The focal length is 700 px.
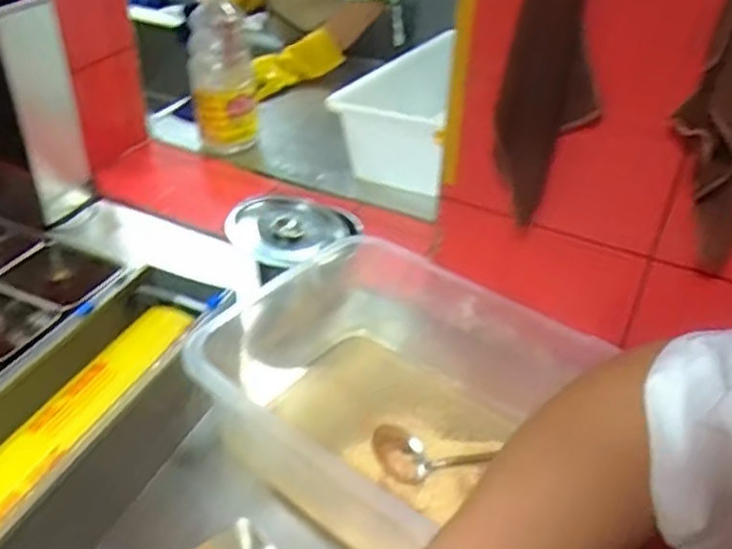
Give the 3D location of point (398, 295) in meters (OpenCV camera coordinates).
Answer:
(0.041, 0.025, 0.876)

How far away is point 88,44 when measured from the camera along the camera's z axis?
1294 millimetres

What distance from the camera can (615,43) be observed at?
2.040 ft

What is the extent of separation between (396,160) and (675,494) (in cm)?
92.2

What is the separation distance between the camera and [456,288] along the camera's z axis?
0.80m

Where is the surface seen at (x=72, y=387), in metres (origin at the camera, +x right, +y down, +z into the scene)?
(-0.289, 0.111, 0.689)

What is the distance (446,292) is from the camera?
2.664 ft

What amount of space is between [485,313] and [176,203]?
2.504 ft

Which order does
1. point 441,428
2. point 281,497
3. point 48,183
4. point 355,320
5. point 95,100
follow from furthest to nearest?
1. point 95,100
2. point 48,183
3. point 355,320
4. point 441,428
5. point 281,497

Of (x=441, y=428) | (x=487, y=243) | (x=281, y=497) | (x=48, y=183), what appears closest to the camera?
(x=281, y=497)

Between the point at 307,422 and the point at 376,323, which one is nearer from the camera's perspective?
the point at 307,422

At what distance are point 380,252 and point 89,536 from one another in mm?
453

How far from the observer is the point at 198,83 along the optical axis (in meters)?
1.31

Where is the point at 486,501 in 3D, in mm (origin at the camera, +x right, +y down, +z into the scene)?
(57, 106, 333)

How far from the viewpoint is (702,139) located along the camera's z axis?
26.10 inches

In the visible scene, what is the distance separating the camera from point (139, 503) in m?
0.70

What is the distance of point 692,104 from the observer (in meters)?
0.64

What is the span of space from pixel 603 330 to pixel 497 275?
157 mm

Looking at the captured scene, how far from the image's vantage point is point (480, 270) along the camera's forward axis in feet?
3.00

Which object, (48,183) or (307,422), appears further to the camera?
(48,183)

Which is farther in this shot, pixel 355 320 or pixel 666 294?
pixel 355 320

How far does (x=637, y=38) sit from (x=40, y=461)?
631 mm

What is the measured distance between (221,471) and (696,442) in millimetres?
539
